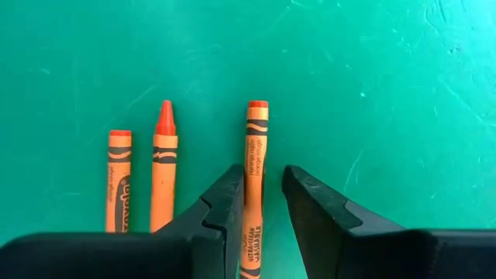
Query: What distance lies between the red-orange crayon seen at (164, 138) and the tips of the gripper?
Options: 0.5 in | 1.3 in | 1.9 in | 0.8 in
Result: 1.9 in
